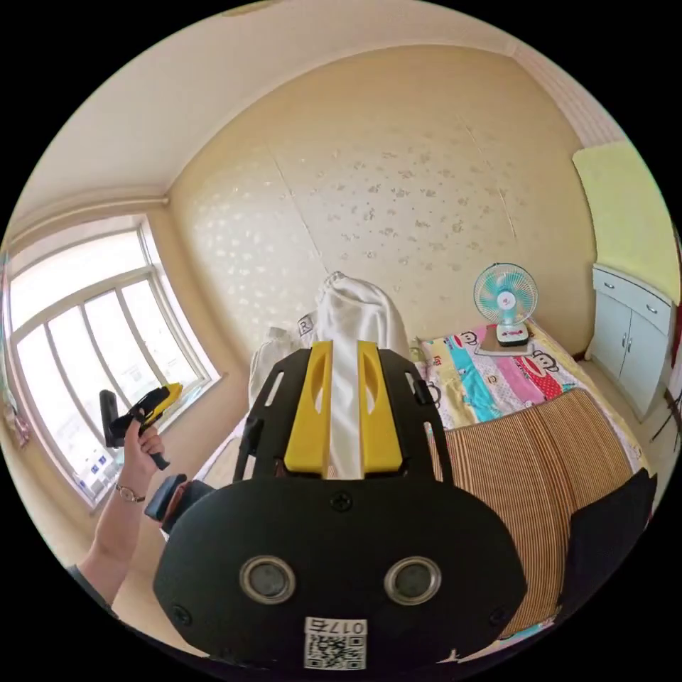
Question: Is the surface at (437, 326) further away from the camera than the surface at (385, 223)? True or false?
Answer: True.

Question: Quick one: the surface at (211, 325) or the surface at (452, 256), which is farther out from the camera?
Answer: The surface at (211, 325).

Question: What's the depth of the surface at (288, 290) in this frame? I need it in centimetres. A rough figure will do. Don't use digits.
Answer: One hundred forty-six centimetres.

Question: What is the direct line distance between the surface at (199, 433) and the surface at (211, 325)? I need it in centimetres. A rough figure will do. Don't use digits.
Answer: One hundred four centimetres.

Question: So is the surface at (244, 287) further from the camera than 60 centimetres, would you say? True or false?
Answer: True.

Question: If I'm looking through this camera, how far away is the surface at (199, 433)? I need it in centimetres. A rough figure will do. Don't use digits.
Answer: One hundred thirty-five centimetres.

